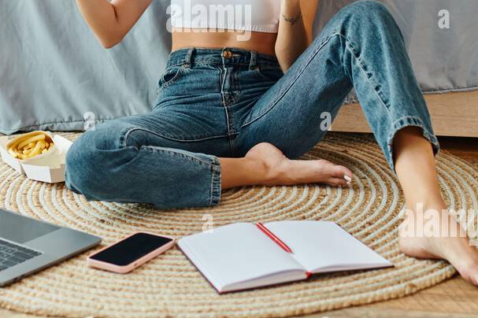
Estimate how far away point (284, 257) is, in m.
1.798
